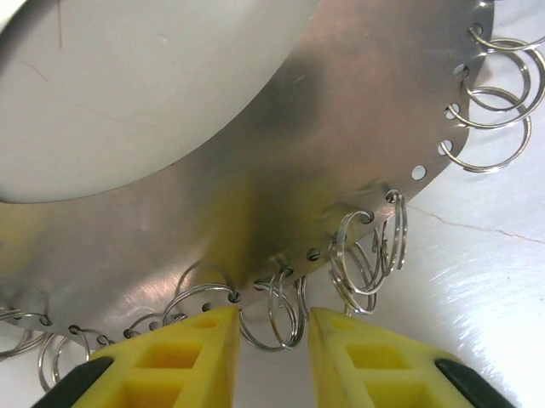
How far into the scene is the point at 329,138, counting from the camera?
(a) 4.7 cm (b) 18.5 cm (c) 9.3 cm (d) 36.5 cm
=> (c) 9.3 cm
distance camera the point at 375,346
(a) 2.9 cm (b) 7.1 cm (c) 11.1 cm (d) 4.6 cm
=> (b) 7.1 cm
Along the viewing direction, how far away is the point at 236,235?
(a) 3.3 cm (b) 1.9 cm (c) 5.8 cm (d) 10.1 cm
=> (d) 10.1 cm
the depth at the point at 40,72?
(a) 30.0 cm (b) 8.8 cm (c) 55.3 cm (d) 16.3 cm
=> (b) 8.8 cm
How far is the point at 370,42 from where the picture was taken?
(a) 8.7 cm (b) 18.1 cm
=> (a) 8.7 cm
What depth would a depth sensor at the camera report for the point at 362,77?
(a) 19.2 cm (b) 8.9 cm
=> (b) 8.9 cm
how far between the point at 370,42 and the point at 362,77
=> 0.9 cm
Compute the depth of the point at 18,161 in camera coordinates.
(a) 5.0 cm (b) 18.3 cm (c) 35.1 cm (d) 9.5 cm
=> (d) 9.5 cm
